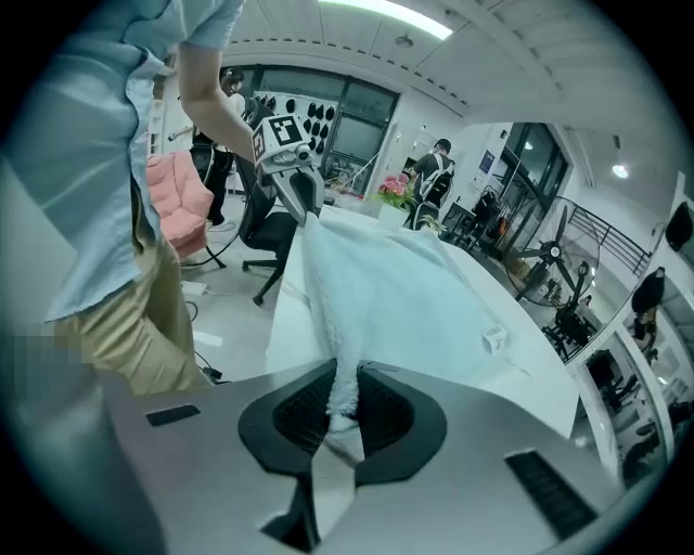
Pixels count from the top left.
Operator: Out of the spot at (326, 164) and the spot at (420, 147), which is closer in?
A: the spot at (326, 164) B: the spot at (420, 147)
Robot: B
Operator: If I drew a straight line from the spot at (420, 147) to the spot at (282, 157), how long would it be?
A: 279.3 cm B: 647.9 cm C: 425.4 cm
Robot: A
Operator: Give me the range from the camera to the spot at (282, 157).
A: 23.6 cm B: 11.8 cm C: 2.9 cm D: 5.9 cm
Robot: A
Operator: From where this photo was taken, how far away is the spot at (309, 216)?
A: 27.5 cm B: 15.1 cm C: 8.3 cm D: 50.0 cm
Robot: A
